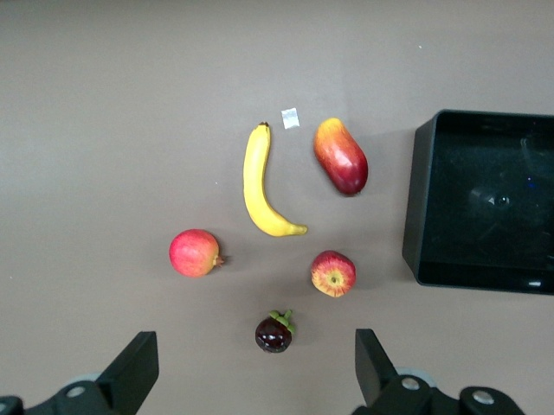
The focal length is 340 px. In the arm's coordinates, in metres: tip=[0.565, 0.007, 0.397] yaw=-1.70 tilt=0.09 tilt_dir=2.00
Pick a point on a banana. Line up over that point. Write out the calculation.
Banana: at (257, 186)
Where the gripper would land: (292, 215)
Error right in the picture ≈ -0.054 m
Error up in the picture ≈ 0.050 m
Picture right, in the arm's axes = (cos(yaw), sin(yaw)) = (cos(-1.70), sin(-1.70)) = (-0.129, -0.992)
Picture up, in the arm's axes = (-sin(yaw), cos(yaw)) = (0.992, -0.129)
Move = error right × picture right + error up × picture up = -0.054 × (-0.129, -0.992) + 0.050 × (0.992, -0.129) = (0.057, 0.047) m
Target = tip + move = (0.565, 0.007) + (0.057, 0.047) = (0.622, 0.054) m
Distance to move = √(0.057² + 0.047²) = 0.074 m
Lined up to begin with (within 0.02 m)? 0.074 ≥ 0.02, so no
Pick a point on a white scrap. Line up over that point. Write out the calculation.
White scrap: at (289, 118)
Where the gripper would land: (292, 215)
Error right in the picture ≈ -0.001 m
Error up in the picture ≈ 0.158 m
Picture right, in the arm's axes = (cos(yaw), sin(yaw)) = (cos(-1.70), sin(-1.70)) = (-0.129, -0.992)
Picture up, in the arm's axes = (-sin(yaw), cos(yaw)) = (0.992, -0.129)
Move = error right × picture right + error up × picture up = -0.001 × (-0.129, -0.992) + 0.158 × (0.992, -0.129) = (0.157, -0.019) m
Target = tip + move = (0.565, 0.007) + (0.157, -0.019) = (0.722, -0.012) m
Distance to move = √(0.157² + (-0.019)²) = 0.158 m
Lined up to begin with (within 0.02 m)? 0.158 ≥ 0.02, so no
